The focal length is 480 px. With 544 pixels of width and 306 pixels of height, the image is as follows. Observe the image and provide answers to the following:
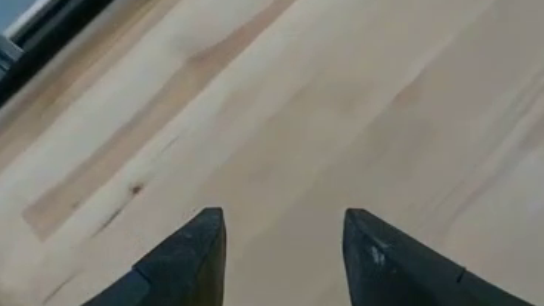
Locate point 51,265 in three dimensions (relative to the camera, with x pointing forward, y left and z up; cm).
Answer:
(28.2, 13.4, -6.8)

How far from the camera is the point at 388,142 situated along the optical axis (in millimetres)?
274

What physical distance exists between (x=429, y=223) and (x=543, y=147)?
0.241ft

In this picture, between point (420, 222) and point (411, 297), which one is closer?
point (411, 297)

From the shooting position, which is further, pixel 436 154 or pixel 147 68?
pixel 147 68

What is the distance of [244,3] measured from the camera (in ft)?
1.009

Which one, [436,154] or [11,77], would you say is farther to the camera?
[11,77]

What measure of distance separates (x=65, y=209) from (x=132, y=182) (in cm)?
4.6

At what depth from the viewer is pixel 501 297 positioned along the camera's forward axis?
6.9 cm

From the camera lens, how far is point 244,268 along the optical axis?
267 mm

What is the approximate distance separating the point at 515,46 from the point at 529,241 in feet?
0.358

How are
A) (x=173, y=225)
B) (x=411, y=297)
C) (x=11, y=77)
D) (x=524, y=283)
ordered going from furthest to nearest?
(x=11, y=77) → (x=173, y=225) → (x=524, y=283) → (x=411, y=297)

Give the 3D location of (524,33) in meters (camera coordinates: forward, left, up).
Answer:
(0.279, -0.143, 0.068)

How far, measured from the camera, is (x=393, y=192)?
10.49 inches

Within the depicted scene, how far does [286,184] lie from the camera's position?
10.84 inches

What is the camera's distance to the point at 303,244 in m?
0.266

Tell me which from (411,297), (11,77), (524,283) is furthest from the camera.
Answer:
(11,77)

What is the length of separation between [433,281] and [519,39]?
0.251 m

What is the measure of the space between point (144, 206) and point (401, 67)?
0.173 m

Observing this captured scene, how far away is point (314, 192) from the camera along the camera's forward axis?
0.893 feet

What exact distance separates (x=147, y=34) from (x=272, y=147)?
116 millimetres

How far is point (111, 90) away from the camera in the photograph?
305mm

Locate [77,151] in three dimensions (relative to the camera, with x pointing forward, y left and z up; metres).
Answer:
(0.298, 0.124, 0.001)
